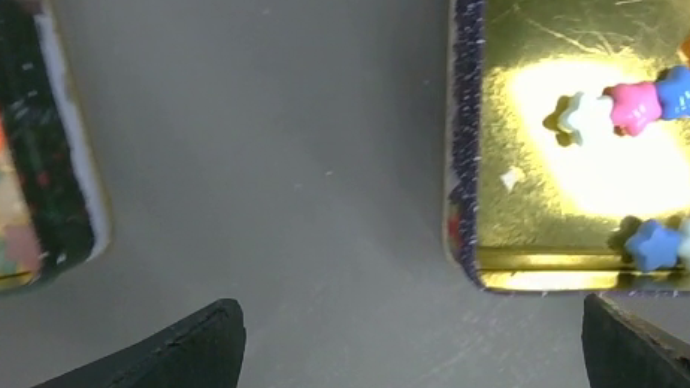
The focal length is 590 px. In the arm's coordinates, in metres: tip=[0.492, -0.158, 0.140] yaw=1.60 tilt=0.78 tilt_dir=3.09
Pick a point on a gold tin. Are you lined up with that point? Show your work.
Gold tin: pixel (596, 9)
Where the gripper would land if lowered straight down: (392, 255)
Gap right in the picture ≈ 0.089 m
Gap up in the picture ≈ 0.107 m
Picture right, in the arm's axes = (cos(yaw), sin(yaw)) = (cos(1.60), sin(1.60)) = (-0.029, 1.000)
Picture up, in the arm's axes = (-sin(yaw), cos(yaw)) = (-1.000, -0.029)
Move = gap right · picture right + gap up · picture up = 0.089 · (-0.029, 1.000) + 0.107 · (-1.000, -0.029) = (-0.110, 0.086) m
Goal = tip + move = (0.492, -0.158) + (-0.110, 0.086) = (0.382, -0.072) m
Length of the move = √((-0.110)² + 0.086²) = 0.140 m
Lined up (within 0.02 m)? 0.140 ≥ 0.02, so no
